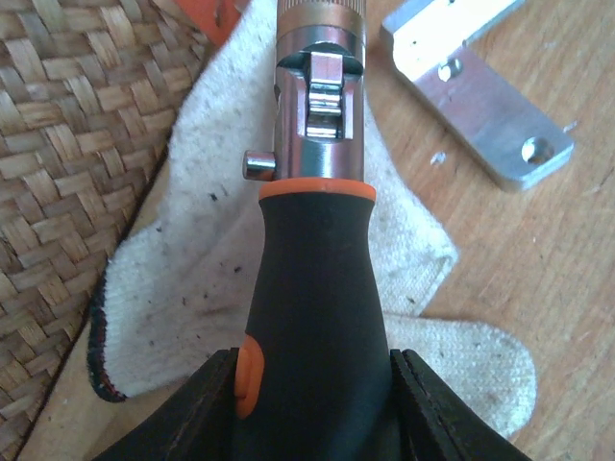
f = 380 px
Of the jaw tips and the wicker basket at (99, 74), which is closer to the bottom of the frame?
The jaw tips
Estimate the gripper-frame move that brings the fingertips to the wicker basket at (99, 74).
Left by 0.080 meters, up by 0.066 meters, forward by 0.076 meters
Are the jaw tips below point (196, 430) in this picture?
No
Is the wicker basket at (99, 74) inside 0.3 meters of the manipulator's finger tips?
Yes
